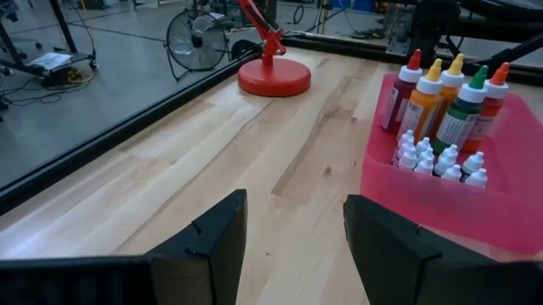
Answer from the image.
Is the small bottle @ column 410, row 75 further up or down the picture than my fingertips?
The small bottle @ column 410, row 75 is further up in the picture.
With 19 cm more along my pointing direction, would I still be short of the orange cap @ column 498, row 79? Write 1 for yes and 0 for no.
1
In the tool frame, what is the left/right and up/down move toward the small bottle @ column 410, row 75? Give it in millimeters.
Move 182 mm right and 29 mm up.
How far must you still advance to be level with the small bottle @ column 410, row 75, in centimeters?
Around 30.6 cm to go.
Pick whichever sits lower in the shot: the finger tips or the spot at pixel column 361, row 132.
In the shot, the finger tips appear lower than the spot at pixel column 361, row 132.
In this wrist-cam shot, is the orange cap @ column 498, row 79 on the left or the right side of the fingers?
Confirmed: right.
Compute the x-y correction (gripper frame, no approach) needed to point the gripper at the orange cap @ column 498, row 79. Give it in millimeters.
Move 274 mm right and 28 mm up.
